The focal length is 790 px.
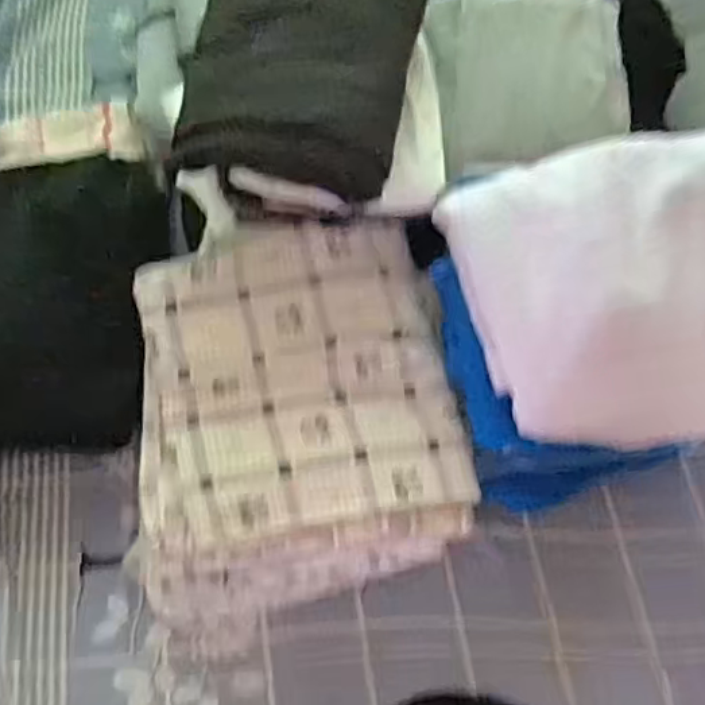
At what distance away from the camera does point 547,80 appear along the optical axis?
75.1 cm

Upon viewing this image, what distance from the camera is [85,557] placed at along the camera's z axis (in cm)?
73.2

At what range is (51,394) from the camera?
30.77 inches

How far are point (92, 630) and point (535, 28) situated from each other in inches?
27.30

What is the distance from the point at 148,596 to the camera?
699 mm

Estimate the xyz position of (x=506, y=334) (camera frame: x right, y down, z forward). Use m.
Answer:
(0.119, -0.014, 0.608)

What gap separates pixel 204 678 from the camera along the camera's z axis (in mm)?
685

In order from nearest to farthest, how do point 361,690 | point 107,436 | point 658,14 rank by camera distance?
point 361,690, point 107,436, point 658,14

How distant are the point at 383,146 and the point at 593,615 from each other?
18.17 inches

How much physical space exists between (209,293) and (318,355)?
106 mm

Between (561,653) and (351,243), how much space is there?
0.41 m

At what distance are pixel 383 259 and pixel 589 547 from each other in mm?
338

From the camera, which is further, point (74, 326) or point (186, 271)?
point (74, 326)

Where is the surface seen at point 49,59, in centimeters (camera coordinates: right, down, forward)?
(-38.9, -37.5, 101.8)

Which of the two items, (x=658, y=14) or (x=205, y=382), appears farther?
(x=658, y=14)

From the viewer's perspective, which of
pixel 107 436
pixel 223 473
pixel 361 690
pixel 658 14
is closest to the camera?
pixel 223 473

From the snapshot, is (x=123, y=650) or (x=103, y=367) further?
(x=103, y=367)

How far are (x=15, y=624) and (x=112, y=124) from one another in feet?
1.87

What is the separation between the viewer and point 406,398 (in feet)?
2.20

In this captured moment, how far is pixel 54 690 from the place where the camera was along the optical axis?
26.85 inches

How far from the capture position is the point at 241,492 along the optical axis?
0.61 m

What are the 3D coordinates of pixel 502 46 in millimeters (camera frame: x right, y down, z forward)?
(143, -292, 754)

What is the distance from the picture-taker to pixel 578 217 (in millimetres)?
601
